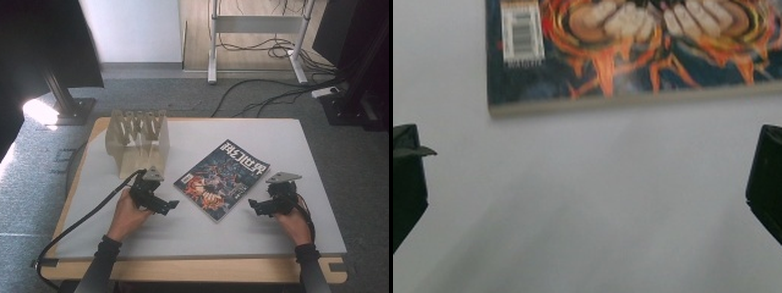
**Question:** How far from the camera would you say the magazine at (653, 26) is in m? No need to be exact.
**Answer:** About 0.17 m.

**Question:** If I'm looking through this camera, how far away is point (593, 238) in m? No need to be exact.
**Answer:** About 0.13 m.

**Question:** Work out how far point (505, 245) is from the camera's viewpoint. Use m. No need to be exact.
**Answer:** About 0.13 m.

**Question:** Less than 0.11 m from the camera: is that where point (584, 149) is? Return a boolean.
**Answer:** False

**Question:** Which sits closer to the camera, point (649, 109) or point (469, 272), in this frame?
**Answer:** Point (469, 272).

**Question:** From this vantage point, how far off is point (484, 99) in m? No need to be exact.
**Answer:** About 0.15 m.

**Question:** Depth to point (401, 117), please. Use m. No need to be exact.
**Answer:** About 0.15 m.

